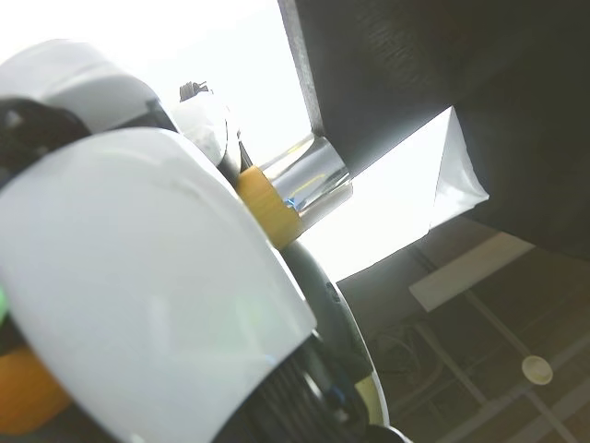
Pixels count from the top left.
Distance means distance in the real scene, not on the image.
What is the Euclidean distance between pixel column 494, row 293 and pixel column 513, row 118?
A string stretched from pixel column 494, row 293 to pixel column 513, row 118 would measure 178.4 centimetres.
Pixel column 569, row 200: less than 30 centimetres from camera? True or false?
False.
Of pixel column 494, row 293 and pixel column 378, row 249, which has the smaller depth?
Of pixel column 494, row 293 and pixel column 378, row 249, the camera is closer to pixel column 378, row 249.
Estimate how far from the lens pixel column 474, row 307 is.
The range from the camera to pixel column 474, row 307 is 201.3 centimetres.
